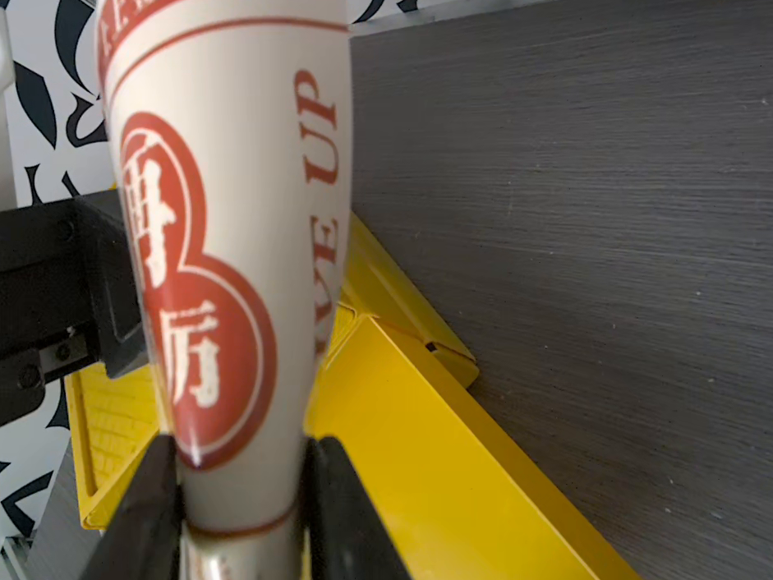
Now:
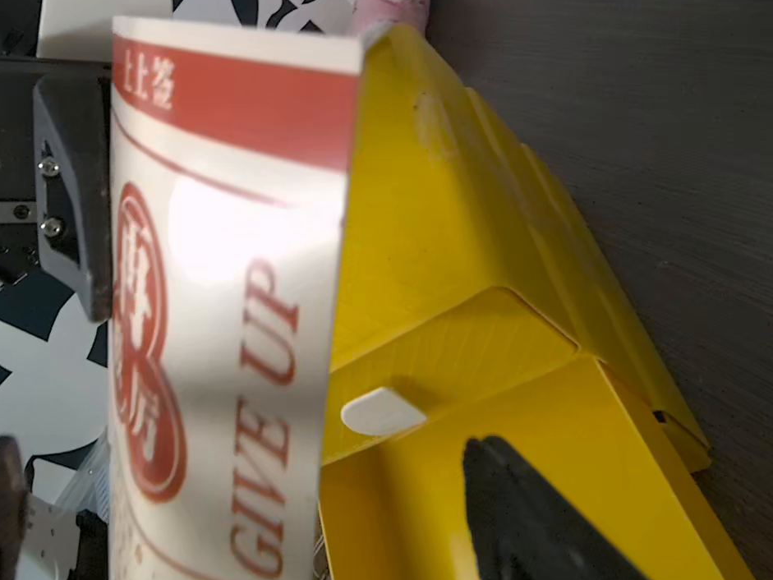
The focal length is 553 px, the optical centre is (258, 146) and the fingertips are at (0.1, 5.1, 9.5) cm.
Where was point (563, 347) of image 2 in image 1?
[347, 318]
